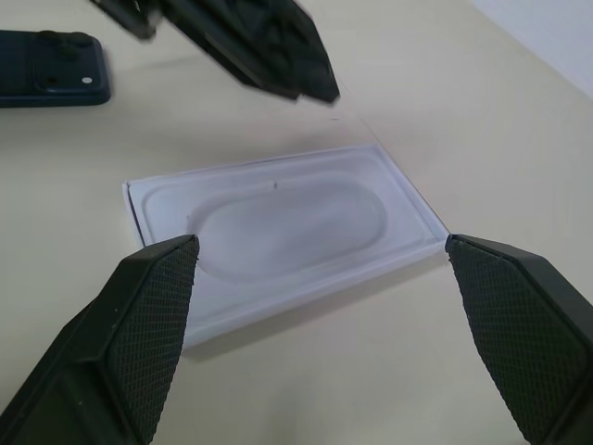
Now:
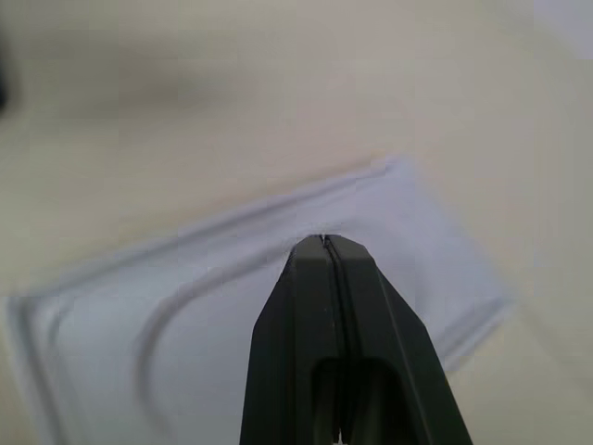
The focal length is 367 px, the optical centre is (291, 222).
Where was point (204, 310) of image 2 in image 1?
[224, 216]
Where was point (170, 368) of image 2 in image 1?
[200, 245]
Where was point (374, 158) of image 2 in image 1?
[359, 139]
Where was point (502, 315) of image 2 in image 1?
[443, 247]
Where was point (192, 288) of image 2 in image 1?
[218, 204]
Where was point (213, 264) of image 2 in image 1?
[233, 192]
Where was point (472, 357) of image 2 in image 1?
[413, 269]
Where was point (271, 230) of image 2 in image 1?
[274, 177]
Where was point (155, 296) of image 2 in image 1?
[194, 206]
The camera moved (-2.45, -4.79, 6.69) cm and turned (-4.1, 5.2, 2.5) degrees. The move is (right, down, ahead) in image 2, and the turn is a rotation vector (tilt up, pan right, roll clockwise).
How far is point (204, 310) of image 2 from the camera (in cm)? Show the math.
In image 1: (224, 216)
Lens distortion: small
With the camera's turn undone = (224, 216) rotated by (4.1, -5.2, -2.5) degrees = (188, 193)
Parallax in y = 193 − 310 = -117 px
Pixels from centre = 193 − 222 = -29 px
Depth = (focal length × move down − pixels from centre × move ahead) ÷ parallax = (367 × (-4.79) − (-29) × 6.69) ÷ (-117) = (-1757.93 − (-194.01)) ÷ (-117) = -1563.92 ÷ (-117) = 13.4 cm
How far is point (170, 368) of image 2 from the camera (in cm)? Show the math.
In image 1: (200, 245)
Lens distortion: small
With the camera's turn undone = (200, 245) rotated by (4.1, -5.2, -2.5) degrees = (165, 224)
Parallax in y = 224 − 368 = -144 px
Pixels from centre = 224 − 222 = 2 px
Depth = (focal length × move down − pixels from centre × move ahead) ÷ parallax = (367 × (-4.79) − 2 × 6.69) ÷ (-144) = (-1757.93 − 13.38) ÷ (-144) = -1771.31 ÷ (-144) = 12.3 cm
